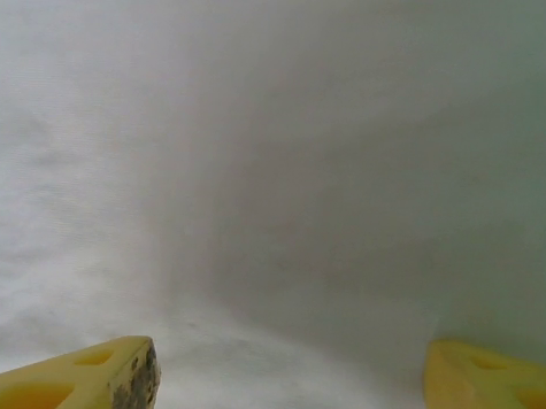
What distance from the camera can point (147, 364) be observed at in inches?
3.60

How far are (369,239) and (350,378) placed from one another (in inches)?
1.24

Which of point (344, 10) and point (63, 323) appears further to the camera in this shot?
point (63, 323)

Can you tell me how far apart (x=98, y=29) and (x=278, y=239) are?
0.07m

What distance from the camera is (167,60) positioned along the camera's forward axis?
11.4cm

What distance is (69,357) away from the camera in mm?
81

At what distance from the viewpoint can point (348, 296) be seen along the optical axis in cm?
10.0

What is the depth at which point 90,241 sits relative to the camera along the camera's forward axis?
123 millimetres

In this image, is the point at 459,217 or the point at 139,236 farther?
the point at 139,236

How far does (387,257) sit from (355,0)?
57mm

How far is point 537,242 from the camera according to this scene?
88mm

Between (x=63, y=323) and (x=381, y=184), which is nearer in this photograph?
(x=381, y=184)

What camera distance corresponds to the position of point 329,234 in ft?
0.33

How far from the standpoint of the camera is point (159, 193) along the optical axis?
0.380 feet

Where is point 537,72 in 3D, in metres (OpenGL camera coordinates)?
(0.052, 0.026, -0.087)

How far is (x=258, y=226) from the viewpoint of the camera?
10.7 cm

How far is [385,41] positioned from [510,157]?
0.04m

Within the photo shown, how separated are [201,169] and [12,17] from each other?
0.08 metres

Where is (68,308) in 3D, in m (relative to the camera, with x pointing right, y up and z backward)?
(-0.057, -0.029, -0.126)

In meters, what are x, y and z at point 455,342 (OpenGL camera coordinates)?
(0.035, -0.027, -0.087)

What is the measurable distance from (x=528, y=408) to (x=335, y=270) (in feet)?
0.14
